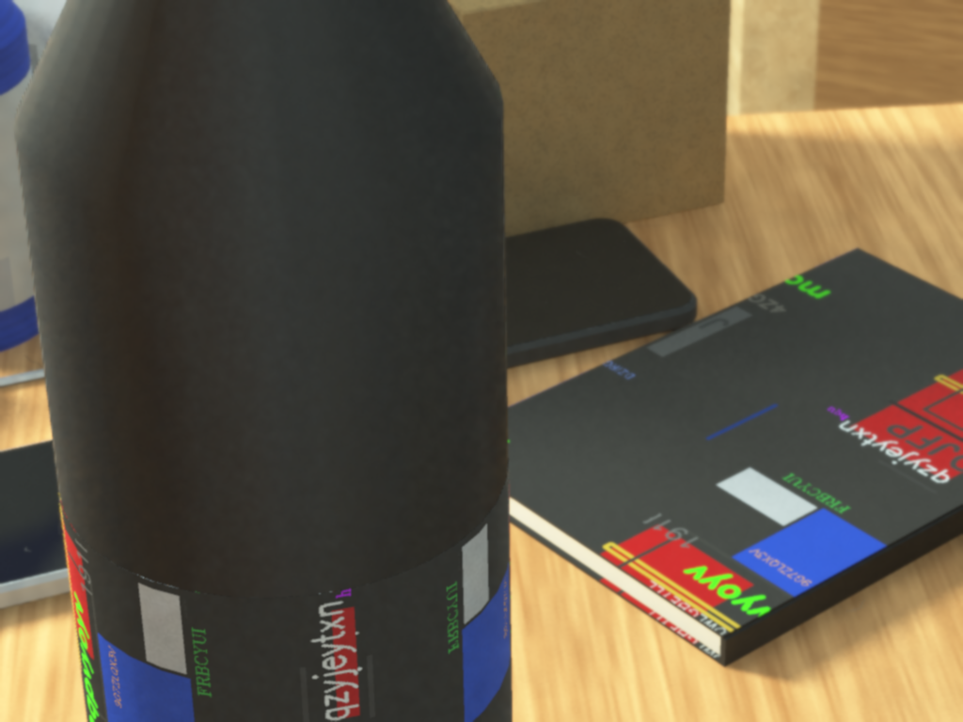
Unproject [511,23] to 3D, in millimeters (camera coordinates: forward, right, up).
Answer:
(851, 10, 113)

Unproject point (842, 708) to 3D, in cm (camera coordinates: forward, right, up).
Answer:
(67.4, 9.6, -9.2)

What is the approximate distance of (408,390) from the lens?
44.8cm

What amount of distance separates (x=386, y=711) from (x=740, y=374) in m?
0.341

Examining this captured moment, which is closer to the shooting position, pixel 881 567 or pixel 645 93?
pixel 881 567

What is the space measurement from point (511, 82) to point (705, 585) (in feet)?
0.749

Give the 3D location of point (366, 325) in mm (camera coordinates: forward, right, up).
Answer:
(436, -20, 6)

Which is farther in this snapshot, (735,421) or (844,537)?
(735,421)

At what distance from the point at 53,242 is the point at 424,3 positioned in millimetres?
77

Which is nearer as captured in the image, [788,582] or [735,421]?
[788,582]

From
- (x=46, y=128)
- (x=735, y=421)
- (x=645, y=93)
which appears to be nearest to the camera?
(x=46, y=128)

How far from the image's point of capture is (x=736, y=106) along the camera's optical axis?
104.15 inches

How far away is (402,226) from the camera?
1.414 ft

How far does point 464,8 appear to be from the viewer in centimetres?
84.5

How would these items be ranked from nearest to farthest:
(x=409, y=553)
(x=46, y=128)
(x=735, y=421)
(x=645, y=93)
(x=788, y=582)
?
1. (x=46, y=128)
2. (x=409, y=553)
3. (x=788, y=582)
4. (x=735, y=421)
5. (x=645, y=93)

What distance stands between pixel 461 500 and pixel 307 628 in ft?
0.121

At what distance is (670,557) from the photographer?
71.6 centimetres

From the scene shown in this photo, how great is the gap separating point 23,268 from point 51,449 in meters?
0.085

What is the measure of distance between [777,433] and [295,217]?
0.372 meters

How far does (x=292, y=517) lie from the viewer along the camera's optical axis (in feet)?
1.482

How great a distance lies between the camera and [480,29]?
0.848 meters

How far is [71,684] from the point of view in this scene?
2.259 ft

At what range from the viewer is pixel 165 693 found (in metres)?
0.479
